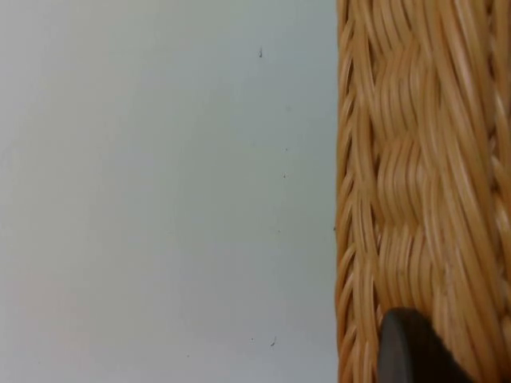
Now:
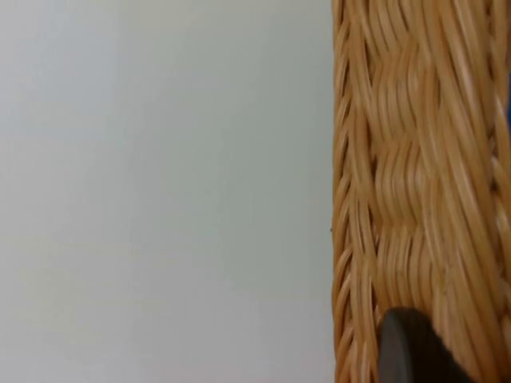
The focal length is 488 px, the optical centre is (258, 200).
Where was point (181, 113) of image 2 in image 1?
out of view
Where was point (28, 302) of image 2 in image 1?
out of view
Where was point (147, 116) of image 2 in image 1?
out of view
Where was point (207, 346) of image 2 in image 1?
out of view
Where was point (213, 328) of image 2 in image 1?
out of view
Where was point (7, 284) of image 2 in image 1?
out of view
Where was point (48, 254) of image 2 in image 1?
out of view
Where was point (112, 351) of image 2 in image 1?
out of view
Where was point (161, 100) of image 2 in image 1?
out of view
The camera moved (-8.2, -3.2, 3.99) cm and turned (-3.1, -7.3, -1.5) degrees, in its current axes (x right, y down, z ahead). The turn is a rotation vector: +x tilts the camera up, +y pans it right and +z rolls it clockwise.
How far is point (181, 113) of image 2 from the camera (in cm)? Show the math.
In image 1: out of view, so can't triangulate
Depth ≈ 21.0 cm
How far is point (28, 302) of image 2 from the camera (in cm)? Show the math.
In image 1: out of view, so can't triangulate
Depth ≈ 18.6 cm
